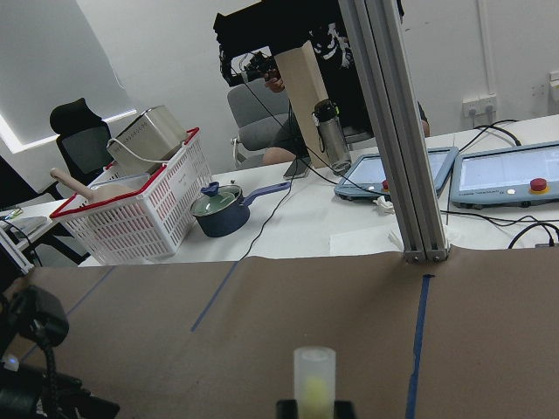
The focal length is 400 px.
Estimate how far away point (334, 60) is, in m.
1.55
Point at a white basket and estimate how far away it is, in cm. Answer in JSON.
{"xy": [144, 223], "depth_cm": 114.4}
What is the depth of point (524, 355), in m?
0.48
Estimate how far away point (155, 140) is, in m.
1.34
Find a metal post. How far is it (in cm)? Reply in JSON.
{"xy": [371, 21], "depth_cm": 48.4}
